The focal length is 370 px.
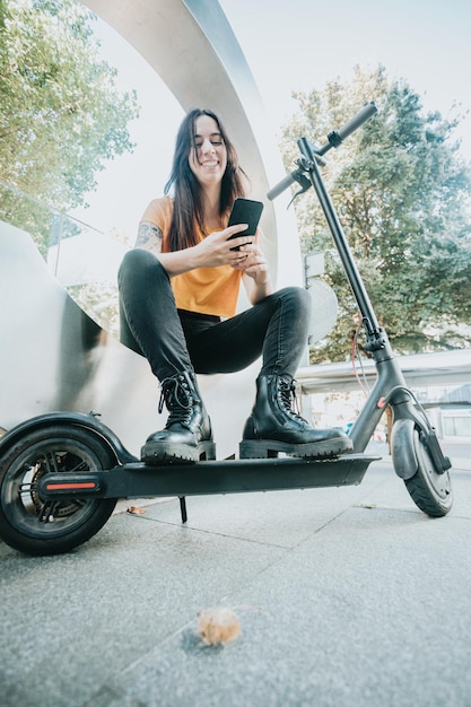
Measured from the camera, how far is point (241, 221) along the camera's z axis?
1.02m

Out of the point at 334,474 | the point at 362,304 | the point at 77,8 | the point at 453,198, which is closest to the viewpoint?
the point at 334,474

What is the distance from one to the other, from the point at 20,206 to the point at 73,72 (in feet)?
25.6

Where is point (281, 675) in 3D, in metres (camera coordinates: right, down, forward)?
(0.05, 0.36, 0.42)

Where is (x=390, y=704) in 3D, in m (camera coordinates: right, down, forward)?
(0.16, 0.35, 0.37)

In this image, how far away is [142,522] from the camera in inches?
45.7

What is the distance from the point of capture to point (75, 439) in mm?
880

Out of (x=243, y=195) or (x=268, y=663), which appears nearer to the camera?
(x=268, y=663)

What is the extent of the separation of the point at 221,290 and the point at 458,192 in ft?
35.9

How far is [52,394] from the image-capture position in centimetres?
111

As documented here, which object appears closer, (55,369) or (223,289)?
(55,369)

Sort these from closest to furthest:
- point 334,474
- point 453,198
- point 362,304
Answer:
point 334,474, point 362,304, point 453,198

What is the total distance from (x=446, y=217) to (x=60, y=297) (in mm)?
10657

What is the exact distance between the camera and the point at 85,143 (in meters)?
7.45

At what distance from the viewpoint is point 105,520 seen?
875mm

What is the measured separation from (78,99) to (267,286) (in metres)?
8.63

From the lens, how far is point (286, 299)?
3.72 ft

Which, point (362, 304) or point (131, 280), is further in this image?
point (362, 304)

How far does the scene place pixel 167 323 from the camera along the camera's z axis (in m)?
0.97

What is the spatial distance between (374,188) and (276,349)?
1068cm

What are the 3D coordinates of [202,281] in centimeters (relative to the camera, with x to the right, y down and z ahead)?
(-12, -26, 136)

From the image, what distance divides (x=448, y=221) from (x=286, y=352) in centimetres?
1032

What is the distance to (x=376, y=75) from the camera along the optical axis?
436 inches
